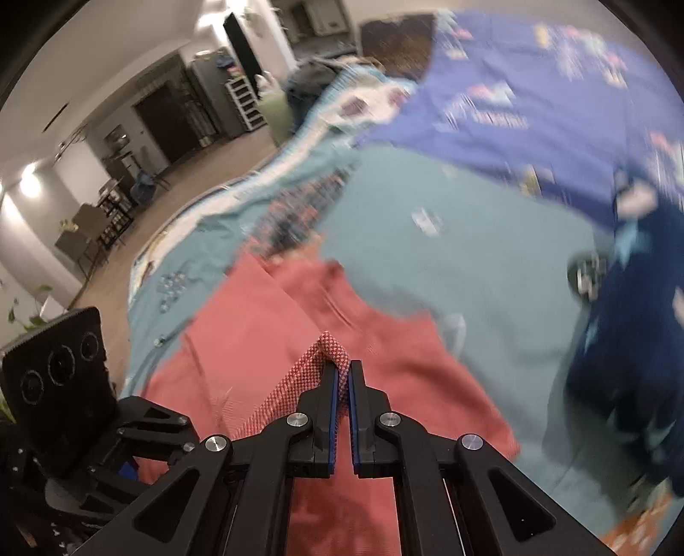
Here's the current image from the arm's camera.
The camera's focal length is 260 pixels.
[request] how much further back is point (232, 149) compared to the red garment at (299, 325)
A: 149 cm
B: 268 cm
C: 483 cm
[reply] B
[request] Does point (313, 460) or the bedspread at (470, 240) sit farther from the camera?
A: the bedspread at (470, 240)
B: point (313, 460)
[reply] A
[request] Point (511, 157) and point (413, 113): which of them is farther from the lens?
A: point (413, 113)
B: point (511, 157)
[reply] A
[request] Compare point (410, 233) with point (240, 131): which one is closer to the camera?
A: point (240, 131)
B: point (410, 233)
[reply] B
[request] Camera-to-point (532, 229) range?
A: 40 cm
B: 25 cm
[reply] B
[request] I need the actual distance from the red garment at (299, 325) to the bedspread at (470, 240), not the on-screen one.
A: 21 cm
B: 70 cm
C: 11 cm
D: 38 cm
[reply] A
